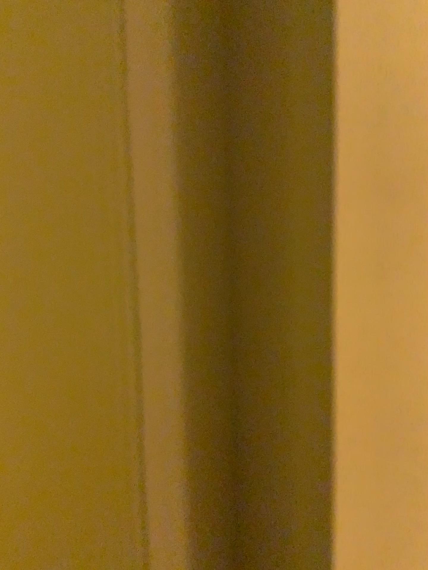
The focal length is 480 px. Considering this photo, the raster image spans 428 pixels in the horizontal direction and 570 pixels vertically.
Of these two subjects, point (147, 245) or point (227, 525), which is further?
point (227, 525)

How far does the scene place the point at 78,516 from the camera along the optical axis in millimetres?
601

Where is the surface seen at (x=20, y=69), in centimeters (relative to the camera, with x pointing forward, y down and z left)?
(58, -25, 23)

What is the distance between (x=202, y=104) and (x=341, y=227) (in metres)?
0.20

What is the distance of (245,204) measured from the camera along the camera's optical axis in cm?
53

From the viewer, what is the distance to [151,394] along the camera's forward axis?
0.50 m

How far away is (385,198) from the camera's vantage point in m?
0.60

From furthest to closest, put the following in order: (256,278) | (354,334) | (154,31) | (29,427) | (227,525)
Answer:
(29,427) > (227,525) > (256,278) > (354,334) > (154,31)

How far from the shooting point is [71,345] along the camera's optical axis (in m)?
0.57

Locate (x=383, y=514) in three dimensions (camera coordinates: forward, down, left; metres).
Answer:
(0.63, 0.31, -0.22)

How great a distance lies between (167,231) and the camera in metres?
0.51

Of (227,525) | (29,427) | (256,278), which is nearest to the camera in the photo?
(256,278)

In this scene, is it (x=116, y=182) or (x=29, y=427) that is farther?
(x=29, y=427)

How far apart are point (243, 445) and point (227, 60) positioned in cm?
43

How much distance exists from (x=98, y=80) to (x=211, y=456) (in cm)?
42

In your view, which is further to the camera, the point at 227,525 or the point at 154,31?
the point at 227,525

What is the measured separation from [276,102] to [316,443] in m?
0.36

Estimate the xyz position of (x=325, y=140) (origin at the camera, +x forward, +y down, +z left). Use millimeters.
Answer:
(468, -135, -109)

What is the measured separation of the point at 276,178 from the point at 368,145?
10 centimetres

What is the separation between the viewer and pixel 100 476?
22.1 inches

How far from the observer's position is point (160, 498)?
0.54 m

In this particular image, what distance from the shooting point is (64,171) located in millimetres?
529

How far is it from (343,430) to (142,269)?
0.30 m
